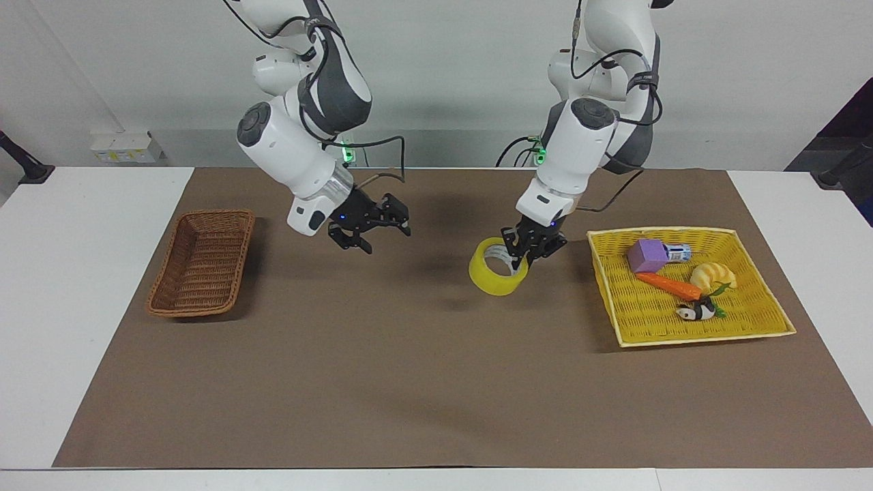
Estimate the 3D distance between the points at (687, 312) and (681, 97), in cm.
126.9
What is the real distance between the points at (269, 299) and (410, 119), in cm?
115.5
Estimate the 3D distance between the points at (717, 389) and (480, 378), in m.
0.49
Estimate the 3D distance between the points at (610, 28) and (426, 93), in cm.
112.3
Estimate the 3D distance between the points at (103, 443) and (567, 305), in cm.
98.5
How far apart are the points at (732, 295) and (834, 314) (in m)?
0.24
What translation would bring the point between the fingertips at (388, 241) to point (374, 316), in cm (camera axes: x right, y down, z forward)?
-4.5, 17.2, 12.1
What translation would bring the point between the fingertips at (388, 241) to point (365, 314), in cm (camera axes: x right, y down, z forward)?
-6.8, 16.8, 12.6
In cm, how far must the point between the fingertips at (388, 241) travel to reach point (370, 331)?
23.0
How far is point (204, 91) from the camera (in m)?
1.74
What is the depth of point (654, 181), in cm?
121.7
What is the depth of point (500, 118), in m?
1.87
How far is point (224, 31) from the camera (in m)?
1.54
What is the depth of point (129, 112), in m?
1.80
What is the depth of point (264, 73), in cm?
108.0
